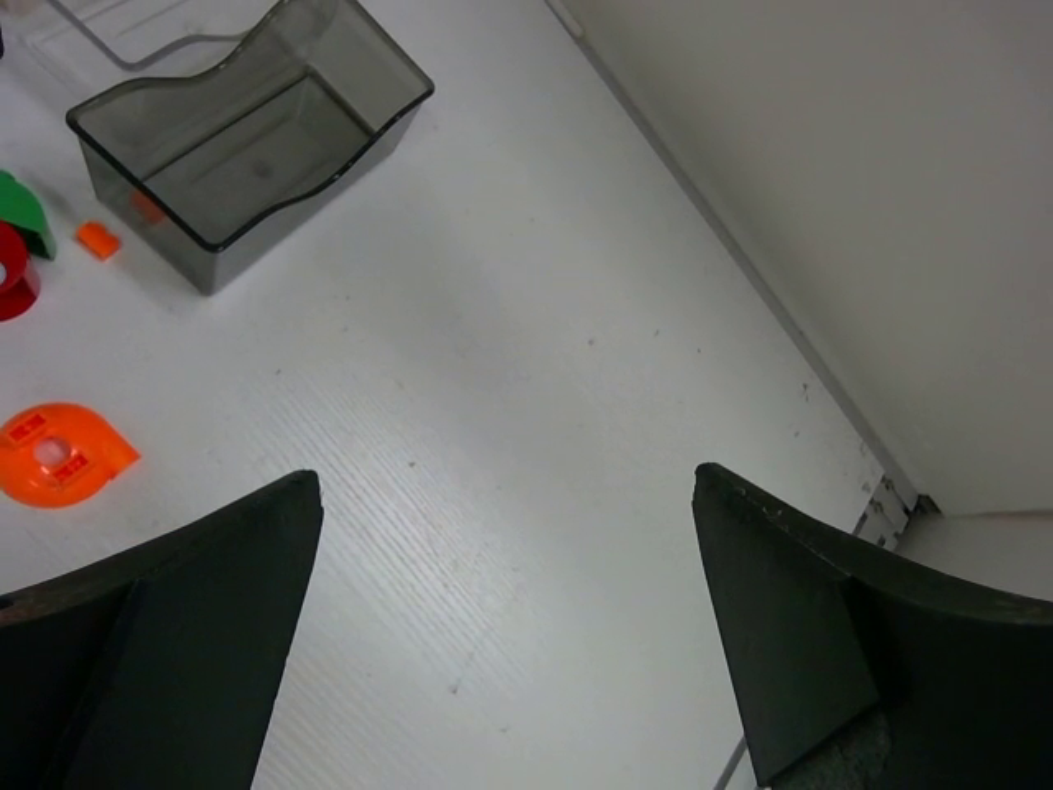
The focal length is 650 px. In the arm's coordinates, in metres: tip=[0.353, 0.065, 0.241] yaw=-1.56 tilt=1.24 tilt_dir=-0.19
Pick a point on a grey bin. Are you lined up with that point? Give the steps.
Grey bin: at (214, 160)
Going straight down, the gripper lands at: (314, 555)
Error right in the image ≈ -0.073 m
Error up in the image ≈ 0.208 m
Image right, in the arm's axes = (cos(yaw), sin(yaw)) = (cos(-1.56), sin(-1.56)) = (0.011, -1.000)
Image up, in the arm's axes = (-sin(yaw), cos(yaw)) = (1.000, 0.011)
Move = error right × image right + error up × image up = -0.073 × (0.011, -1.000) + 0.208 × (1.000, 0.011) = (0.207, 0.075) m
Goal = tip + move = (0.353, 0.065) + (0.207, 0.075) = (0.560, 0.140) m
Length of the move = √(0.207² + 0.075²) = 0.220 m
Lined up (within 0.02 m)? 0.220 ≥ 0.02, so no
